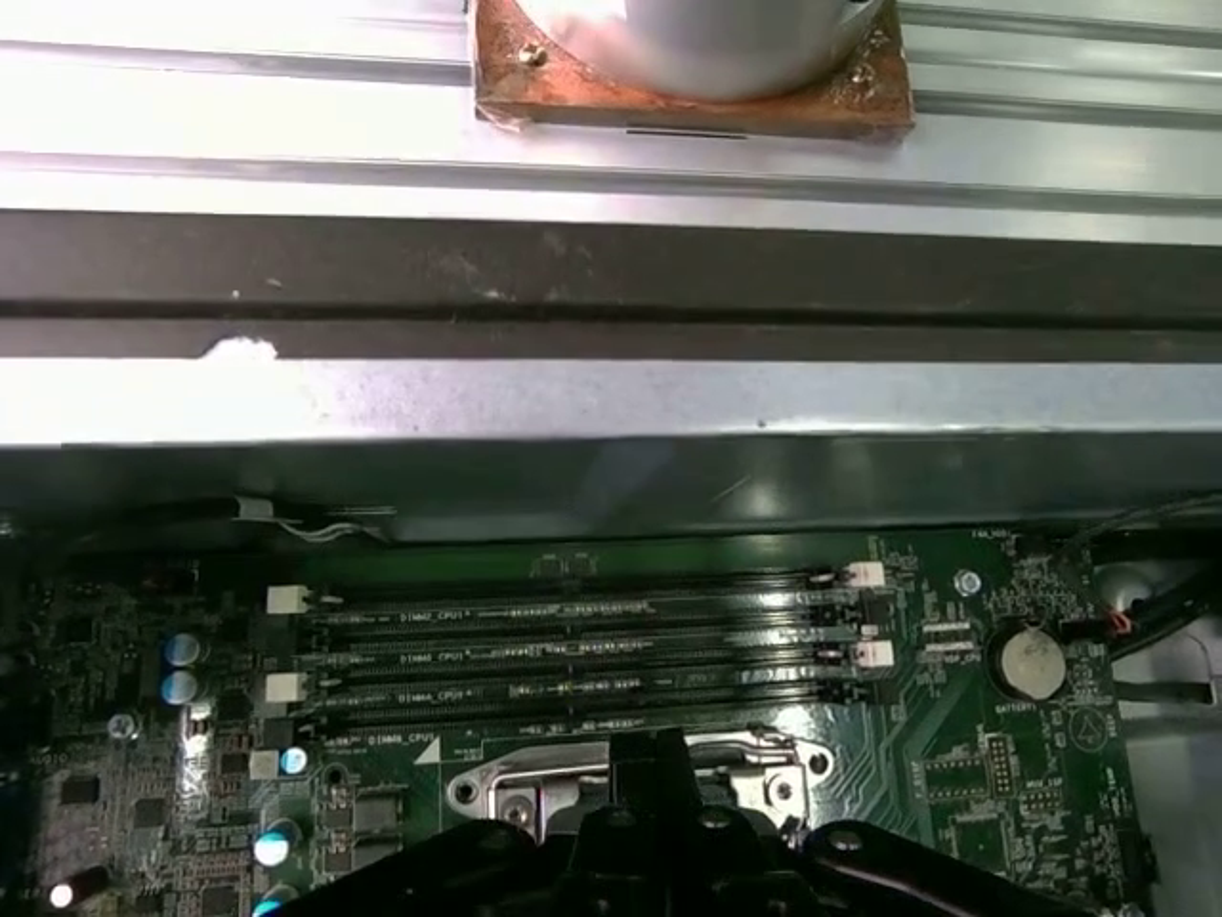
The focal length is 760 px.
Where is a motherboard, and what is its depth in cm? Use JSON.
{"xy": [270, 721], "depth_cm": 17.2}
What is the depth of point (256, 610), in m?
0.193
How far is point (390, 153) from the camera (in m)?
0.248
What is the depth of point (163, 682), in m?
0.179
